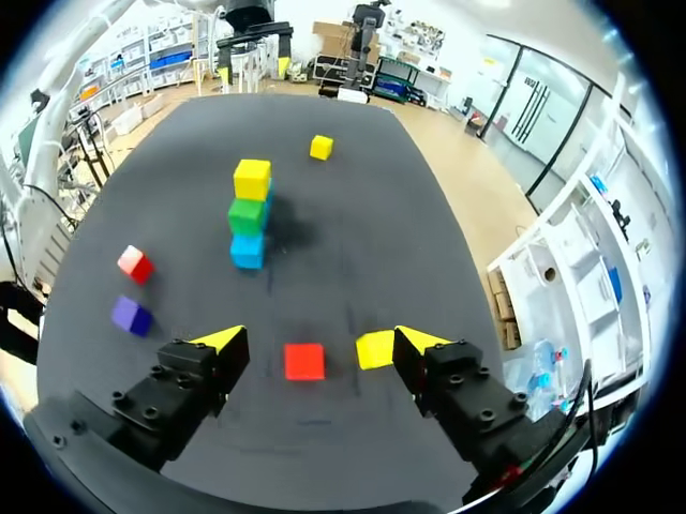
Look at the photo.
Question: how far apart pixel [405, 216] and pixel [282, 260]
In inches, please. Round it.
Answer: roughly 8 in

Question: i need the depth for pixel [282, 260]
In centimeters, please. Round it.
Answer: roughly 25 cm

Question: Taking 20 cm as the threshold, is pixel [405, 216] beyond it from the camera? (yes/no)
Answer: yes

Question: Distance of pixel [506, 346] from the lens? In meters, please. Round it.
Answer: roughly 1.03 m

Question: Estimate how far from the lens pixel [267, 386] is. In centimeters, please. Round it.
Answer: roughly 18 cm

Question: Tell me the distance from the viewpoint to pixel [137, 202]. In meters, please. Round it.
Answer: roughly 0.26 m

